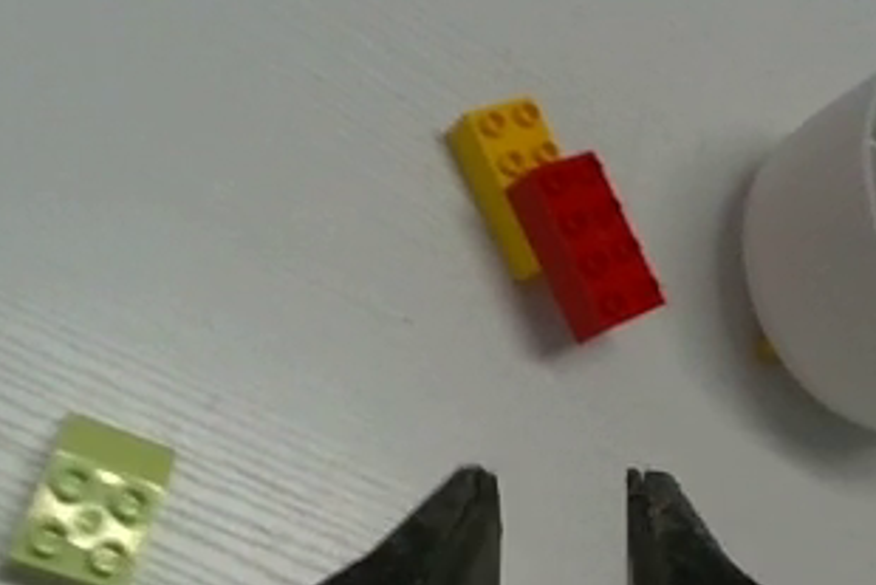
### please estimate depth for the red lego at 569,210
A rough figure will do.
Approximately 39 cm.

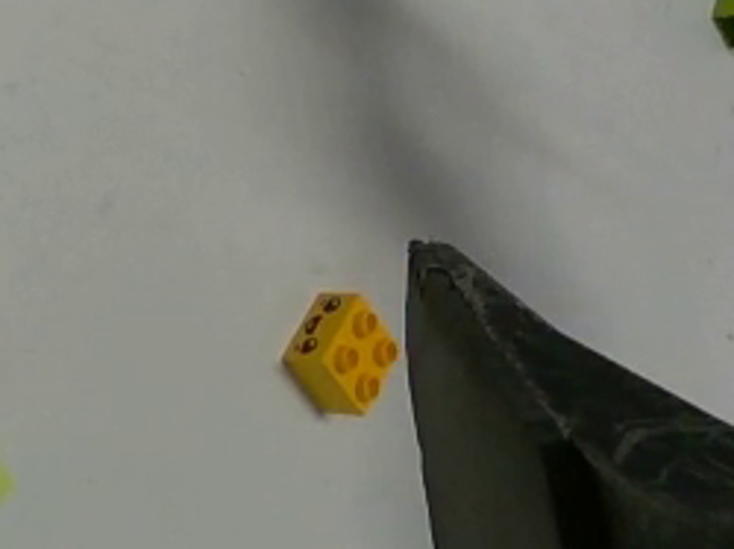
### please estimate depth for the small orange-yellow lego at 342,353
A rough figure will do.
Approximately 40 cm.

